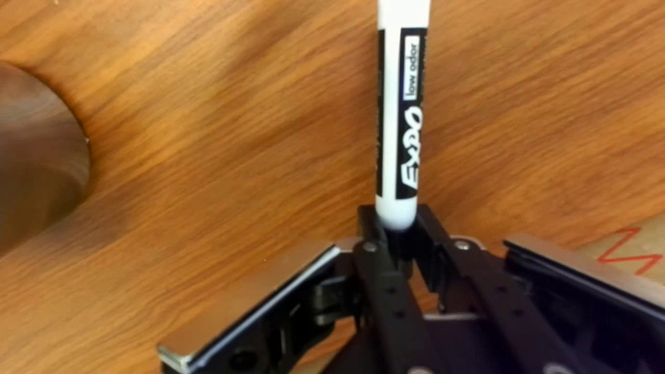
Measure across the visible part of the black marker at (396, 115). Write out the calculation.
Real size: about 1.6 cm
Edges: (379, 115), (423, 115)
Size in the image = 423 - 379 = 44 px
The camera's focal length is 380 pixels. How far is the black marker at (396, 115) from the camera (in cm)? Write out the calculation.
Distance = focal length * real size / size in the image = 380 * 1.6 / 44 = 13.8 cm
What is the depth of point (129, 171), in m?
0.205
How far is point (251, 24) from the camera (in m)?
0.177
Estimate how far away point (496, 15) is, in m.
0.171
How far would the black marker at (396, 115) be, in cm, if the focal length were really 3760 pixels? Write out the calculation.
Distance = focal length * real size / size in the image = 3760 * 1.6 / 44 = 136.7 cm
